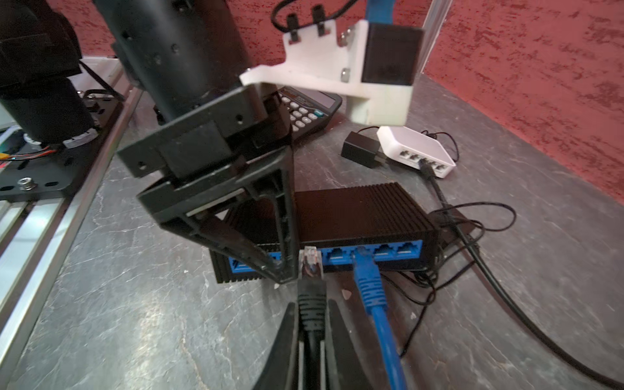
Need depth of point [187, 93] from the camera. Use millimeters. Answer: 102 millimeters
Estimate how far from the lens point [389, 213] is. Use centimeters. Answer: 15.5 centimeters
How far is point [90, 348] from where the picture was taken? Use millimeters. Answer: 154 millimeters
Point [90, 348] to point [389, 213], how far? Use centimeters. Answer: 22.9 centimeters
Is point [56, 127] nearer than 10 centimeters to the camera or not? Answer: no
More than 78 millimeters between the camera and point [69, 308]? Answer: yes
